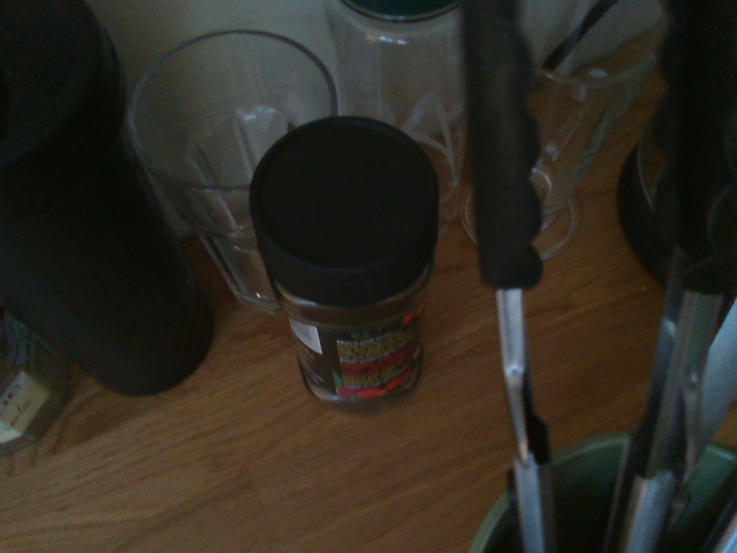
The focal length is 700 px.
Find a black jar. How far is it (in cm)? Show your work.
Location: (343, 190)
Edges: (265, 262), (431, 262)
Apparent span = 431 − 265 = 166 px
Physical span ≈ 5.8 cm
Distance = focal length × physical span ÷ apparent span = 700 × 5.8 ÷ 166 = 24.5 cm
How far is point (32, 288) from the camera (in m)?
0.255
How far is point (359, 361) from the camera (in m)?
0.293
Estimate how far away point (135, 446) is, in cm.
35.8
